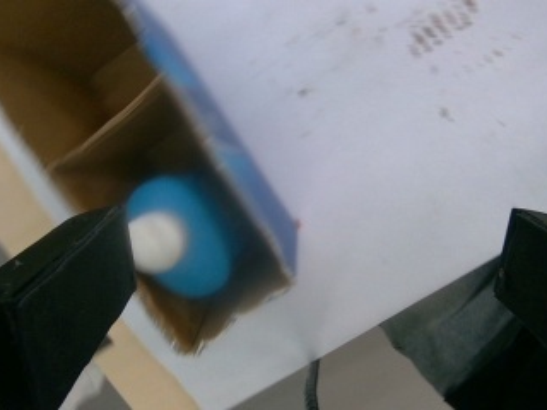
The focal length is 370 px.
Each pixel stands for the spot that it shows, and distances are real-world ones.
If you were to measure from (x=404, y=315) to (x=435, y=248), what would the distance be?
7.37 inches

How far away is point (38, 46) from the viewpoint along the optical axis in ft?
0.969

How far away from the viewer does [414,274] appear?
0.399 m

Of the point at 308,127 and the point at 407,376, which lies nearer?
the point at 308,127

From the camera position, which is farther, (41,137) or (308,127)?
(308,127)

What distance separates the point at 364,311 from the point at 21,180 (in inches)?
16.26

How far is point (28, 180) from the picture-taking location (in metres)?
0.416

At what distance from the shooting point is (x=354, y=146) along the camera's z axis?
14.96 inches

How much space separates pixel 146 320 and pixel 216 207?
0.249 m

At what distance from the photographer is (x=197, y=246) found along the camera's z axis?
224mm

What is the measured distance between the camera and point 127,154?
32.8cm

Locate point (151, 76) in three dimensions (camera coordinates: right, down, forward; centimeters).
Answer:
(-12.4, -13.1, 37.7)

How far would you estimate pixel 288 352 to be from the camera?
1.378 feet

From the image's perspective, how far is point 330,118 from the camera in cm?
37.7

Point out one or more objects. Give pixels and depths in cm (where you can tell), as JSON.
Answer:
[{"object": "box", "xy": [197, 171]}, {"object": "bottle", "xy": [180, 234], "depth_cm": 20.8}]

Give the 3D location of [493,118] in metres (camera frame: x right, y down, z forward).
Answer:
(0.221, -0.087, 0.369)

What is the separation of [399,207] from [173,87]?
265mm
